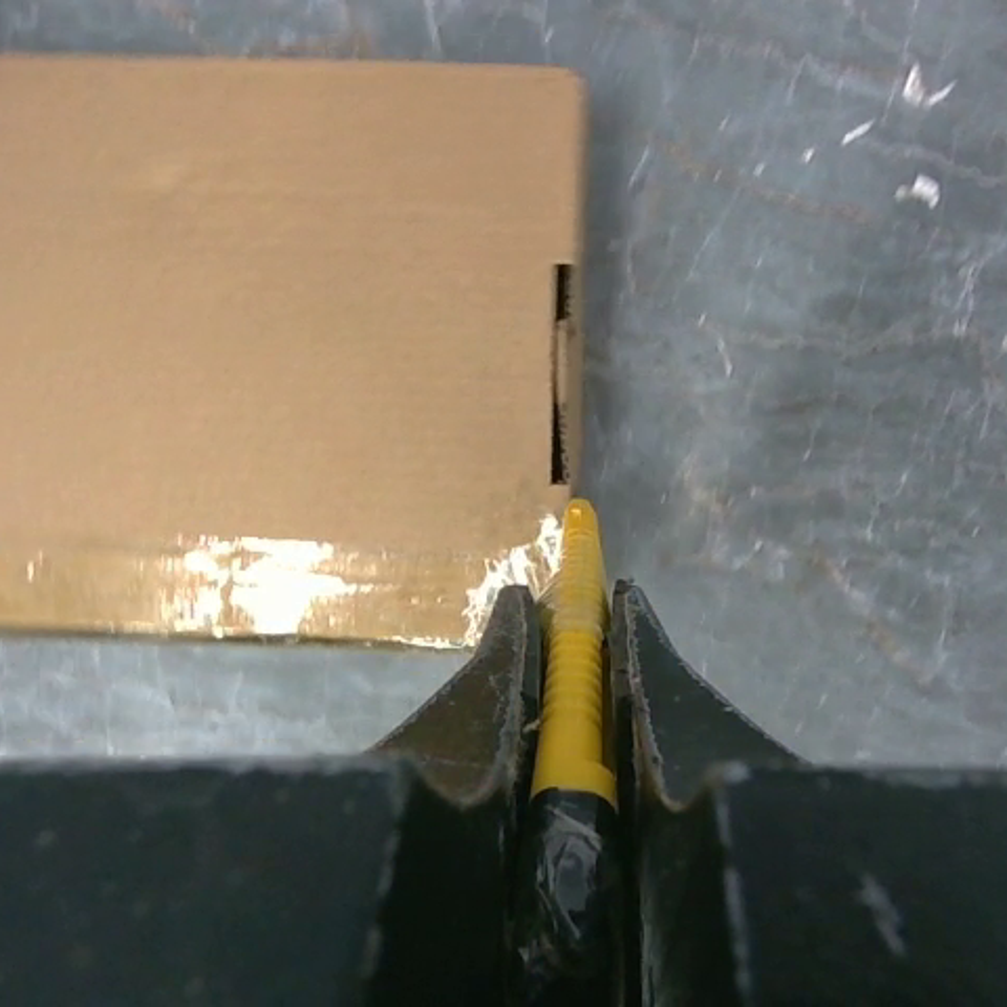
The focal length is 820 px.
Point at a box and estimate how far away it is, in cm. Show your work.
Pixel: (250, 305)
Endpoints: (244, 635), (254, 62)
Span in the image = √((254 − 244)² + (635 − 62)²) = 573 px
Physical span ≈ 13.1 cm
Distance = focal length × physical span ÷ span in the image = 820 × 13.1 ÷ 573 = 18.7 cm
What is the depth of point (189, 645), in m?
0.238
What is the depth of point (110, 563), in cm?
19.5
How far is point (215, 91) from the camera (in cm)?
17.9
